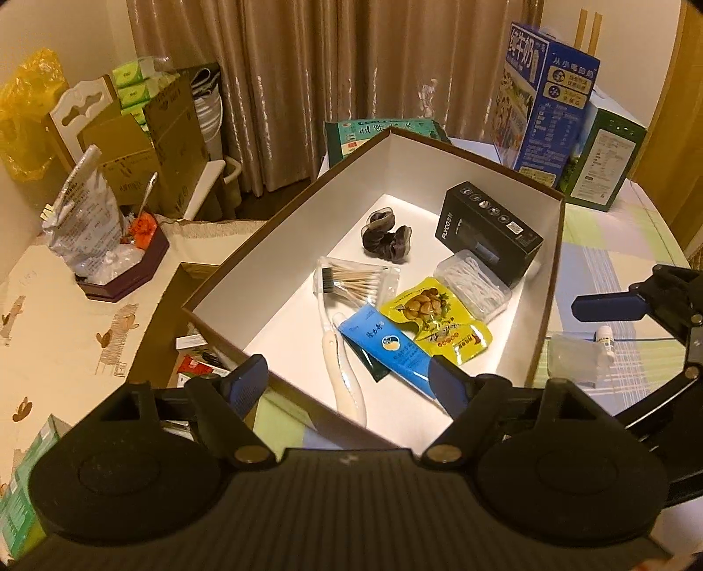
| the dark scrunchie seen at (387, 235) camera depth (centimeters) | 38.9 |
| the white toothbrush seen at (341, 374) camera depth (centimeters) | 31.2 |
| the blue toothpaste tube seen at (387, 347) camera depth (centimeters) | 31.0 |
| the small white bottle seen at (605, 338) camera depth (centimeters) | 30.5 |
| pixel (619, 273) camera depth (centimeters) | 39.3 |
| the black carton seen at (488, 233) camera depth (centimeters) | 34.4 |
